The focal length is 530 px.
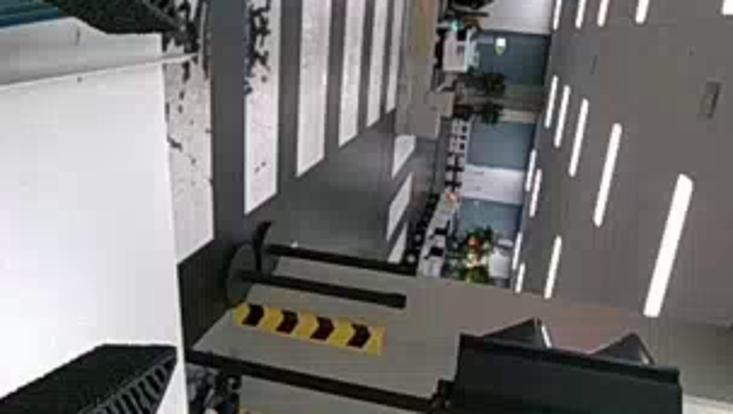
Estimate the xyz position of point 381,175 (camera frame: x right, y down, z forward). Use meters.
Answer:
(0.176, -0.377, 6.244)

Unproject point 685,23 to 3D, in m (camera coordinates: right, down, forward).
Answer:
(2.705, -1.559, 4.302)

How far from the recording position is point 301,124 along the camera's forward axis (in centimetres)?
335.0

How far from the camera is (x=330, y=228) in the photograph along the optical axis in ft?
14.524

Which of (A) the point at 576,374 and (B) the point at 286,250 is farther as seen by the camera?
(B) the point at 286,250

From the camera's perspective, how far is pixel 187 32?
1966mm

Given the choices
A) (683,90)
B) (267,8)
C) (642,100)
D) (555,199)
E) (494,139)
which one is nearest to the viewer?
(267,8)

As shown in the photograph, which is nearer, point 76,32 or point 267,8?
point 76,32

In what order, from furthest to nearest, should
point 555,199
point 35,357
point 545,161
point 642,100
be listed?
1. point 545,161
2. point 555,199
3. point 642,100
4. point 35,357

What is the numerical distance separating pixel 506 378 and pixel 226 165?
60.17 inches

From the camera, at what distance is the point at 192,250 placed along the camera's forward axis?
2.287 m

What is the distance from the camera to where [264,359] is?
282.7 centimetres

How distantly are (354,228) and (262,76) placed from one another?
280.3cm

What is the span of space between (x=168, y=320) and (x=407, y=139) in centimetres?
742.2

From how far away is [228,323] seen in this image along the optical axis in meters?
2.764

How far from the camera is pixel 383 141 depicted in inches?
242.74

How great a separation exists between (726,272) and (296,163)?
8.910ft

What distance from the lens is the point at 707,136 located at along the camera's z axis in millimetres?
3601

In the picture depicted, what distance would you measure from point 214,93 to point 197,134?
21.0 centimetres

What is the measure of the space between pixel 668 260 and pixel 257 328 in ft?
10.426

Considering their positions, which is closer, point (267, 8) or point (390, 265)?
point (267, 8)

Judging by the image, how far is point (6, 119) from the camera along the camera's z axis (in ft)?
1.504

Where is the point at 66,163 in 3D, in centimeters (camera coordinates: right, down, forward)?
(-30.3, -4.4, 53.4)
